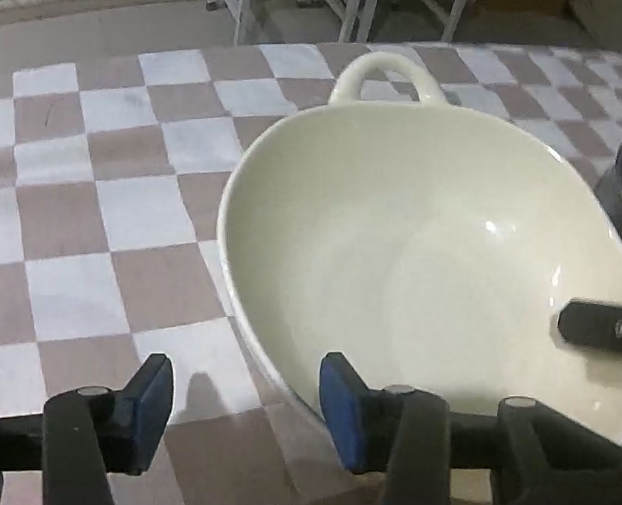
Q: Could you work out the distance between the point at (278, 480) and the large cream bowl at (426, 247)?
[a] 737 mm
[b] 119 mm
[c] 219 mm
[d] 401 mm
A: b
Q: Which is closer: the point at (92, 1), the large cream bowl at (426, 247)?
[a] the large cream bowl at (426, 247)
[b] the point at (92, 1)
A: a
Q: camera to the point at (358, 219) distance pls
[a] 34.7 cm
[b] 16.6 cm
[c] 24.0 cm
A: c
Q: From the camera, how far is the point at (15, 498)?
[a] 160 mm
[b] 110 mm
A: a
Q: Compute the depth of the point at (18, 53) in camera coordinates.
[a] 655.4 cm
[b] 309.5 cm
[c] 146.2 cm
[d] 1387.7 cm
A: c
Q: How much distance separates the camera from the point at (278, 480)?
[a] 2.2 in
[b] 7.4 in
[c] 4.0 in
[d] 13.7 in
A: b
